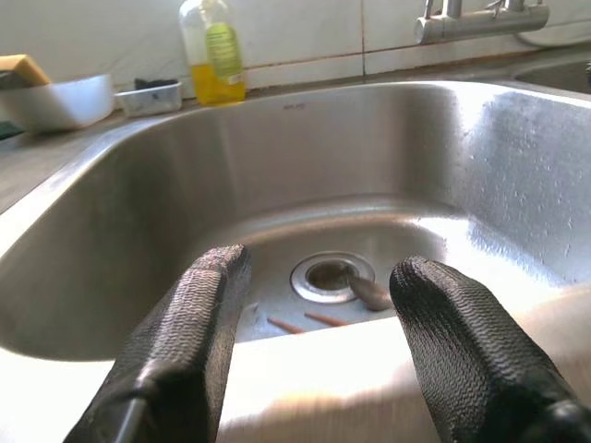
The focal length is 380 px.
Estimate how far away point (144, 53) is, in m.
0.502
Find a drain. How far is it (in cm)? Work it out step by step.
Position in the image: (319, 279)
Edge pixels: (291, 277), (373, 277)
Size in pixels = 373 - 291 = 82 px
Actual size ≈ 10.1 cm
Depth = focal length × actual size / size in pixels = 380 × 10.1 / 82 = 46.8 cm
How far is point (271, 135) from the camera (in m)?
0.511
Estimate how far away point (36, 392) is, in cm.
10.5
